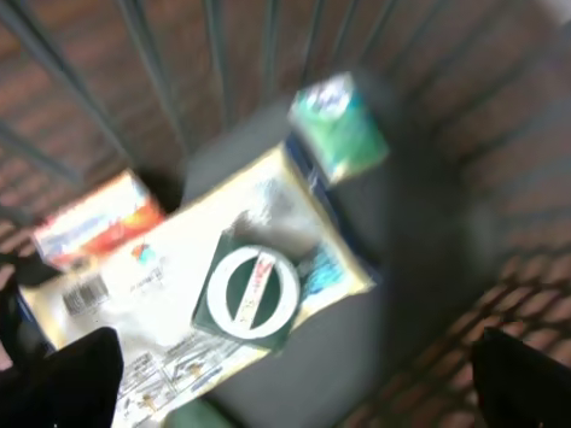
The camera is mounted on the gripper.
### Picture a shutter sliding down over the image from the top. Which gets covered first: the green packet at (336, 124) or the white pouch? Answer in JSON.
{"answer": "the green packet"}

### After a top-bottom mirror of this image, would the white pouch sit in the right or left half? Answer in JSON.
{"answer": "left"}

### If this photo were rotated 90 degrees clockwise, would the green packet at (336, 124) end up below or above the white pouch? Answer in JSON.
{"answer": "below"}

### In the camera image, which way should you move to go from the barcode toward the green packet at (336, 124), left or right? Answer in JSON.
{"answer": "right"}

